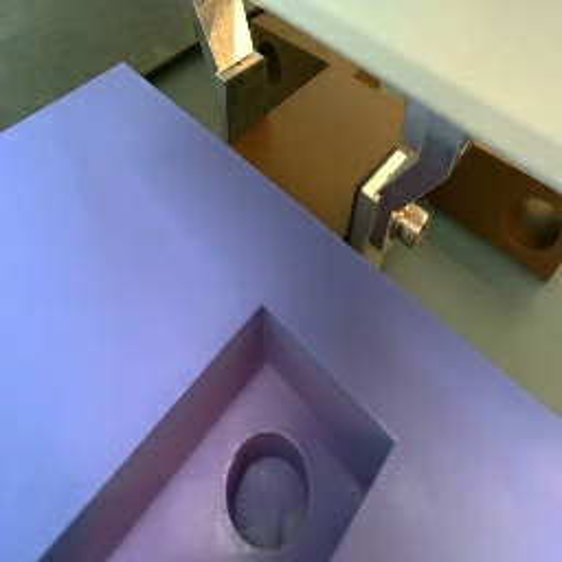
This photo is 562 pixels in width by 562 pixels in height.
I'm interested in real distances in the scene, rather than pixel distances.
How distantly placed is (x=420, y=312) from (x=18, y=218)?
0.339ft

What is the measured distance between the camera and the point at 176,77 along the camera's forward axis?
0.231 metres

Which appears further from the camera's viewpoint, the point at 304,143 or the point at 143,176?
the point at 304,143

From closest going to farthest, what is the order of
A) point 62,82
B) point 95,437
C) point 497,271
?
point 95,437
point 497,271
point 62,82

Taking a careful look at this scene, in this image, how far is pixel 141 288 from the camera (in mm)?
80

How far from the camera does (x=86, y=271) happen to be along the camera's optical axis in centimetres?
8.2

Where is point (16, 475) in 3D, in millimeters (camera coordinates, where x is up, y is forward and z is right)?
(-26, 61, -46)

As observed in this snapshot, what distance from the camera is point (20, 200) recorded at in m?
0.095

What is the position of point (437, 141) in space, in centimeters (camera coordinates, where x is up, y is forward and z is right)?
(2.9, 9.2, 4.4)

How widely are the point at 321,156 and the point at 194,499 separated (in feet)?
0.370

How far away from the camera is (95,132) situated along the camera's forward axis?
0.109m

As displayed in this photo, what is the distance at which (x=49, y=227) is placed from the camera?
90 millimetres

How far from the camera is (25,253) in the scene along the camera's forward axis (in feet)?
0.281

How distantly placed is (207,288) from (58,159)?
0.206 feet

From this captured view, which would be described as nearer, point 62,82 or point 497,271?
point 497,271

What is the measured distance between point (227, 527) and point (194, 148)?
0.078 meters

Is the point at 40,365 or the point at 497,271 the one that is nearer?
the point at 40,365

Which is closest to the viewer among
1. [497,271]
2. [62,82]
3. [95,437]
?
[95,437]

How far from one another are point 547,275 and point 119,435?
0.166m

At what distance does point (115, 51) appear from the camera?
20.9 cm

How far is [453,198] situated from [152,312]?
14.4 centimetres

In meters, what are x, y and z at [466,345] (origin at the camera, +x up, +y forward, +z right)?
(-0.010, 0.070, 0.039)

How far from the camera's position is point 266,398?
0.088 meters
